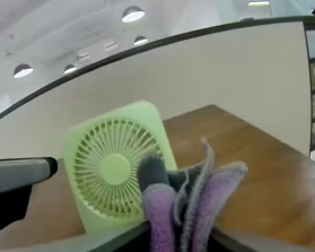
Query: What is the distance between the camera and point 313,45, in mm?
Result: Looks like 659 mm.
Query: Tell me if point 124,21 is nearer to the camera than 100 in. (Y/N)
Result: N
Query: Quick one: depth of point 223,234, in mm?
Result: Maybe 75 mm.
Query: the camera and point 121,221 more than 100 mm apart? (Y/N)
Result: Y
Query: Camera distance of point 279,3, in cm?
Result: Roughly 264.3 cm.
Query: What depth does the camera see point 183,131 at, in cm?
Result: Around 47.7 cm.
